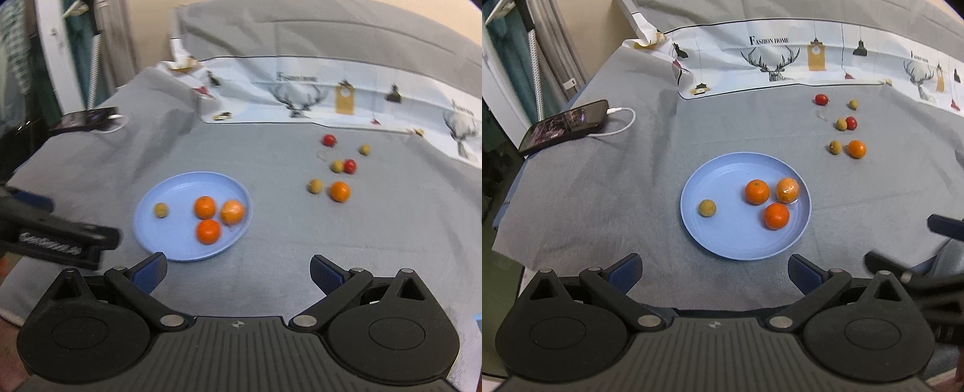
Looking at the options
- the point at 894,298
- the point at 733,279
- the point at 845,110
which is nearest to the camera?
the point at 894,298

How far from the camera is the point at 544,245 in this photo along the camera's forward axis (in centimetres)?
18.3

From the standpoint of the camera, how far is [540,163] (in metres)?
0.229

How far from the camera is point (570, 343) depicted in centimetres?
4.2

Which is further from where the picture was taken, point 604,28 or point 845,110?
point 604,28

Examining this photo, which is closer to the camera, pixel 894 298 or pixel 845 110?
pixel 894 298

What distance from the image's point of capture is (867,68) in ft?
1.774

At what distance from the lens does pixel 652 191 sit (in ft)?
1.131

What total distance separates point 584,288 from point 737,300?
231 millimetres

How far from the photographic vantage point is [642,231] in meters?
0.285

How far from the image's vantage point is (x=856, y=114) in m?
0.460

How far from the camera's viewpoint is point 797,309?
66mm

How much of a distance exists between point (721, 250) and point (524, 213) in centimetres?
26.0

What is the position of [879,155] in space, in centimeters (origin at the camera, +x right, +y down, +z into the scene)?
(34.8, -10.0, 38.2)

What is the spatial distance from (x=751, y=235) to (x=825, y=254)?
0.114 m

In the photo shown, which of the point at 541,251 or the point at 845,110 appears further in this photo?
the point at 845,110

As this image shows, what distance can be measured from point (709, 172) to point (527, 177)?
0.286 meters

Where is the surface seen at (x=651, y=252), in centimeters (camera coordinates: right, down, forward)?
(-8.3, 6.4, 27.4)

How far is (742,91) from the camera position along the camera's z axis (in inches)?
22.07

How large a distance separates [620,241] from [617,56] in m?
0.372

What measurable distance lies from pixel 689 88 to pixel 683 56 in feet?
0.342

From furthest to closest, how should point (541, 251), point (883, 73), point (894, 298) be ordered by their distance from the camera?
point (883, 73)
point (541, 251)
point (894, 298)

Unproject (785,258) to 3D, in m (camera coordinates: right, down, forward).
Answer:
(0.097, 0.078, 0.296)
